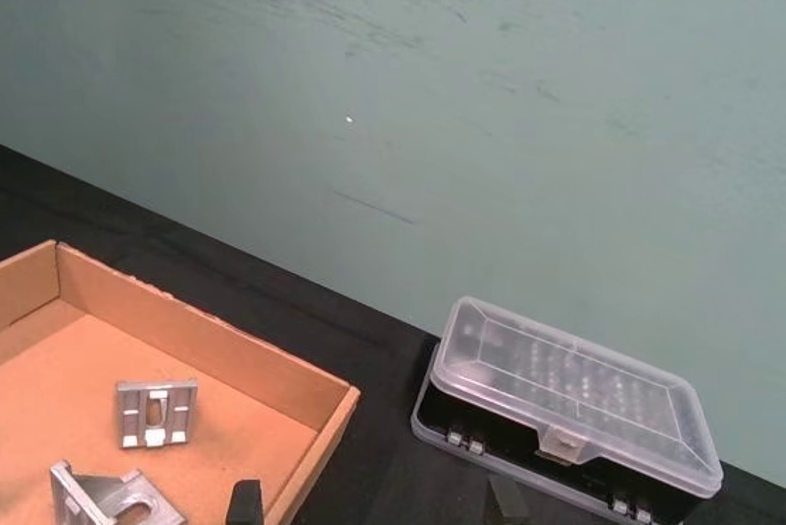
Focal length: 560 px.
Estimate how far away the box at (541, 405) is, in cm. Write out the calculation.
True size ≈ 15.7 cm
Edge pixels: (432, 361), (721, 479)
Size in the image = √((721 - 432)² + (479 - 361)²) = 312 px
Depth = focal length × true size / size in the image = 560 × 15.7 / 312 = 28.2 cm
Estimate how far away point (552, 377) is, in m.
0.318
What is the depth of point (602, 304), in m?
0.621
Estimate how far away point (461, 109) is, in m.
0.583
